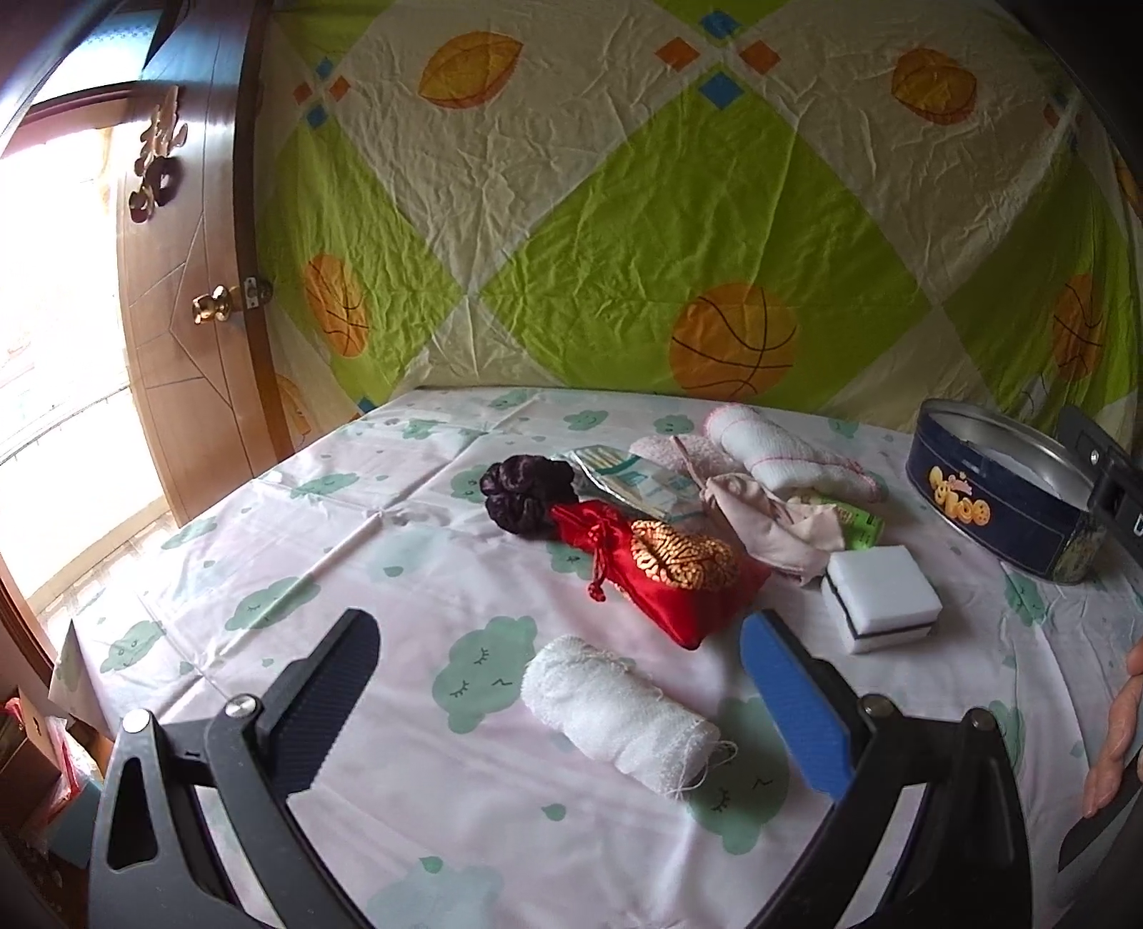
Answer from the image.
Moving straight at a fixed speed, which of the white sponge or the dark purple scrunchie would take the camera fewer seconds to touch?
=> the white sponge
From the camera's view, to catch the white sponge before it topples sideways into the tissue packet @ 636,479, put the support on its left or right side?
=> left
If you covered the left half of this photo with your hand, would most of the pink cloth @ 779,522 still be visible?
=> yes
When swapping the white sponge and the dark purple scrunchie, which object travels toward the left of the frame: the white sponge or the dark purple scrunchie?
=> the white sponge
A list sorted from nearest to farthest from the camera puts the dark purple scrunchie before the white sponge. Is that order correct or wrong?
=> wrong
